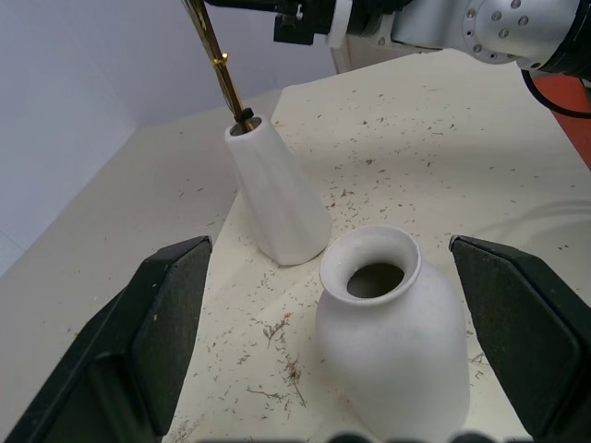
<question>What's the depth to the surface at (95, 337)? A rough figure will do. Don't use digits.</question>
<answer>Six centimetres.</answer>
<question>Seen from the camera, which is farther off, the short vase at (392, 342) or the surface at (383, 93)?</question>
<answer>The surface at (383, 93).</answer>
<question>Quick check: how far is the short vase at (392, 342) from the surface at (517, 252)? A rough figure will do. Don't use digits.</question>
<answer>Nine centimetres.</answer>
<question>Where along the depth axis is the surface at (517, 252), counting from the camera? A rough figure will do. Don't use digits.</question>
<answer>Eight centimetres.</answer>
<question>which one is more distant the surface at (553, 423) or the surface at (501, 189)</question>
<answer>The surface at (501, 189).</answer>
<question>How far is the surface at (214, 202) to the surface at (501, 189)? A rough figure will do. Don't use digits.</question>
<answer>Thirty-five centimetres.</answer>
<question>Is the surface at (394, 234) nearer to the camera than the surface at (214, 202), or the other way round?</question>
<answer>The surface at (394, 234).</answer>
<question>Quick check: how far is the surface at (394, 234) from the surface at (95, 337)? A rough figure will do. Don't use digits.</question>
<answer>Fourteen centimetres.</answer>
